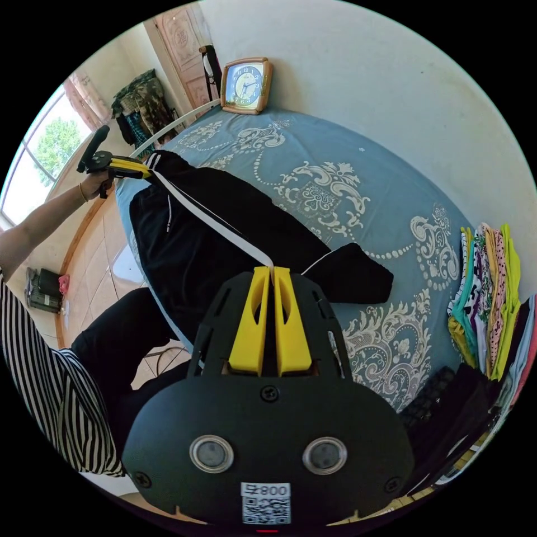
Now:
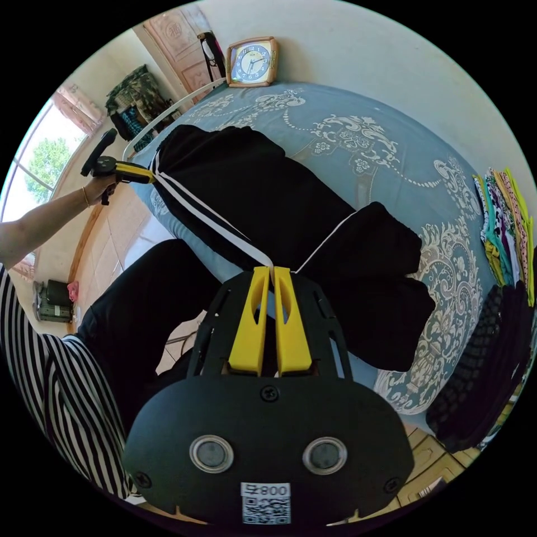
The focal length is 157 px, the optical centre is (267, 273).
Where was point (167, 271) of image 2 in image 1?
[137, 318]
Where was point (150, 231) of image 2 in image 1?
hidden
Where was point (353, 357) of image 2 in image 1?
hidden
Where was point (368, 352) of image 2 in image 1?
hidden
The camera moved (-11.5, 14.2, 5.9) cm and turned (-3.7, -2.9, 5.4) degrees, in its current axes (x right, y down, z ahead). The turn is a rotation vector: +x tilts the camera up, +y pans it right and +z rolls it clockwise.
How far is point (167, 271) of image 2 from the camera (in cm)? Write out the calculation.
Match in image 1: (137, 318)
Lens distortion: too large to triangulate
Depth: about 30.8 cm
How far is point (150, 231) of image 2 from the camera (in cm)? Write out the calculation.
Match in image 1: hidden, so can't triangulate
Depth: about 121.0 cm
